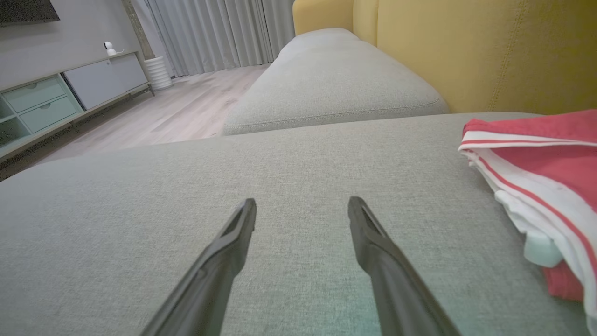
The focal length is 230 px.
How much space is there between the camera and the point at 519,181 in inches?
6.58

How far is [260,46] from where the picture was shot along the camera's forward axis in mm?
3187

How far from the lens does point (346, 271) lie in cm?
15.5

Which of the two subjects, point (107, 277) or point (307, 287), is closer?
point (307, 287)

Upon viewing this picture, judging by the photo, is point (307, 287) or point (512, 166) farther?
point (512, 166)

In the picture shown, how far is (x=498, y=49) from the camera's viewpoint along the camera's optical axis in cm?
40.8

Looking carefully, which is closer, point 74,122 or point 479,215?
point 479,215

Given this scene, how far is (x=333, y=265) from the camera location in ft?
0.52

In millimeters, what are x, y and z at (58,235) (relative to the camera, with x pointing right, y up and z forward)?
(-250, -51, 228)

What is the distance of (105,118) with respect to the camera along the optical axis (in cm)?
216.5

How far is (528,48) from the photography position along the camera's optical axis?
14.82 inches

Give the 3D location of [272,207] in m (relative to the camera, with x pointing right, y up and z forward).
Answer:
(-0.025, -0.019, 0.211)

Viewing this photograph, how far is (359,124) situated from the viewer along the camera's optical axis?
364mm

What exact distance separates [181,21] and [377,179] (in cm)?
402.7

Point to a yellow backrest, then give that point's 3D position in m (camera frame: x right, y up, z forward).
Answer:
(489,51), at (0.365, 0.259, 0.423)

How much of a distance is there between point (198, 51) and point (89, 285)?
3.96 metres

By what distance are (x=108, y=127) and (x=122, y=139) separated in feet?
1.62

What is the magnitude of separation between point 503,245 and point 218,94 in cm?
249.3
